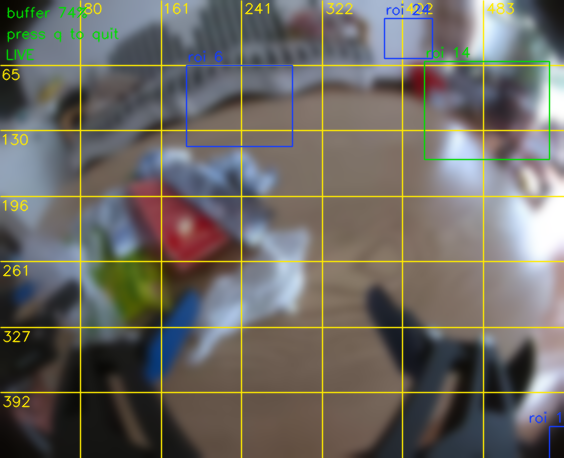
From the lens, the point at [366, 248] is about nineteen centimetres away.
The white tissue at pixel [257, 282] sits fifteen centimetres from the camera.
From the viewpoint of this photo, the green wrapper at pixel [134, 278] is fourteen centimetres away.
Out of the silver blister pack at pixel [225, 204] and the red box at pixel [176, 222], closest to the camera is the red box.
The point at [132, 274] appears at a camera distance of fourteen centimetres.
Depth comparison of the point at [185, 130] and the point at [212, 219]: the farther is the point at [185, 130].
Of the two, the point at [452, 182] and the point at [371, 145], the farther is the point at [371, 145].
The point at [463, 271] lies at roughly fifteen centimetres from the camera.
